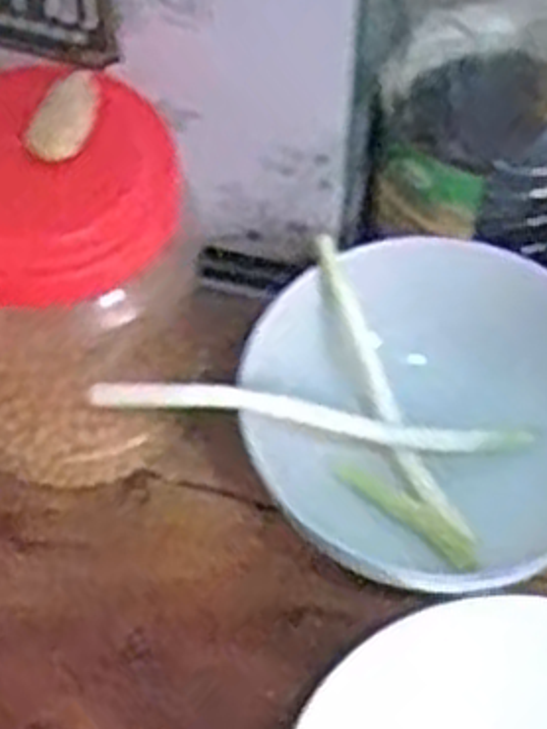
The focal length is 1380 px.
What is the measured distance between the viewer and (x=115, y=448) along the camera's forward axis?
0.659m

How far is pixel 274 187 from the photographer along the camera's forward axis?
0.657 m

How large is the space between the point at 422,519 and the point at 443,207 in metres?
0.147

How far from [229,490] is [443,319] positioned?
0.444 feet

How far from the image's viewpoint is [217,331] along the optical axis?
0.706 metres

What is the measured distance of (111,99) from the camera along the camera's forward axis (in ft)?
1.867

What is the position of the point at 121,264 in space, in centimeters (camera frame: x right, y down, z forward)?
(-6.2, -4.1, 56.0)

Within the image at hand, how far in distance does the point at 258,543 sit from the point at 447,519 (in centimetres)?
9.4

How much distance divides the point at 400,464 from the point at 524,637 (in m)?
0.096

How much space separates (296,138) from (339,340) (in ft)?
0.320

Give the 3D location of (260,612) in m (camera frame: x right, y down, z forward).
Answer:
(-0.006, 0.116, 0.651)

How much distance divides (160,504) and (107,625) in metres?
0.067

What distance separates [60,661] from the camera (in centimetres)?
64.3

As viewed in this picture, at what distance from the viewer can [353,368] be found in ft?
2.137

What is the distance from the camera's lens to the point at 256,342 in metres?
0.635

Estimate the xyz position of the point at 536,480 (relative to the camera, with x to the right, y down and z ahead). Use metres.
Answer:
(0.122, 0.054, 0.649)

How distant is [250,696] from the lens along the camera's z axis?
0.632 metres

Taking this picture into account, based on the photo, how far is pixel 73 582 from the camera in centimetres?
66.3
